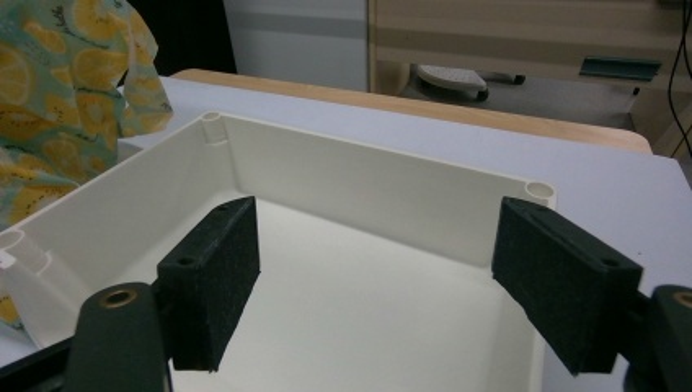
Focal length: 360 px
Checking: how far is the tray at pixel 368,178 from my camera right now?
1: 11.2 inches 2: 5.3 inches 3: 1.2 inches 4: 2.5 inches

1

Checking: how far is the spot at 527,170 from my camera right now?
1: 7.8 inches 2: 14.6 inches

2

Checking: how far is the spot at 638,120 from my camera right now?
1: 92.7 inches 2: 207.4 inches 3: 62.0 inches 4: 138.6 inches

3

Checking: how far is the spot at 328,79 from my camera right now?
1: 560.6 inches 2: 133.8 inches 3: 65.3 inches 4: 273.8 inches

3

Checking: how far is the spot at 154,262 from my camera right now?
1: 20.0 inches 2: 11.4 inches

2

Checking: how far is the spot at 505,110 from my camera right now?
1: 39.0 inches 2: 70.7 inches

2

